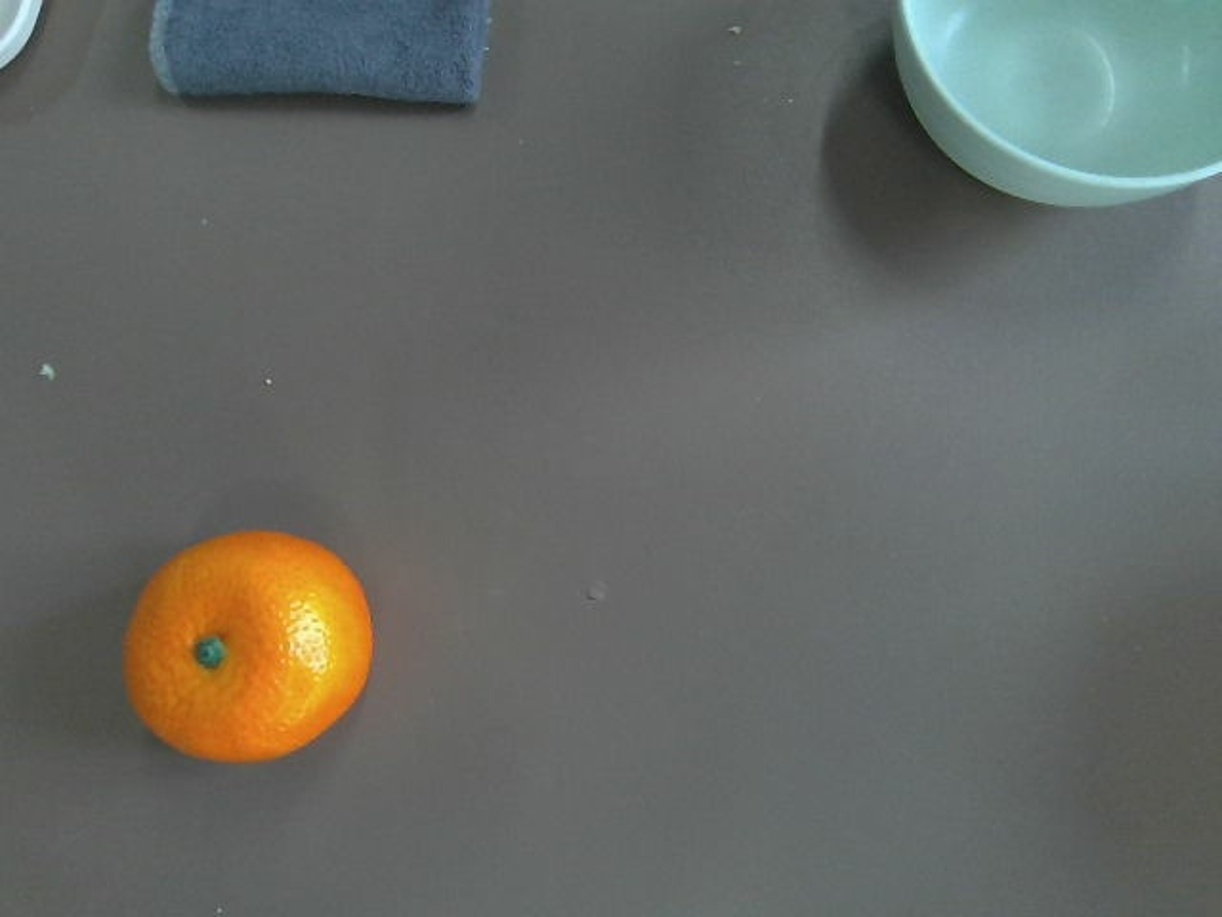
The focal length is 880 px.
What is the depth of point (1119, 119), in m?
0.32
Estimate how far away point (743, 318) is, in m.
0.32
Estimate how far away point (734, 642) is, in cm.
30.3
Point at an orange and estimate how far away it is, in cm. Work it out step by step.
Location: (249, 648)
Endpoints: (248, 532), (248, 761)
Span in the image = 761 - 532 = 229 px
Actual span: about 6.8 cm
Distance from the camera = focal length * actual span / span in the image = 880 * 6.8 / 229 = 26.1 cm
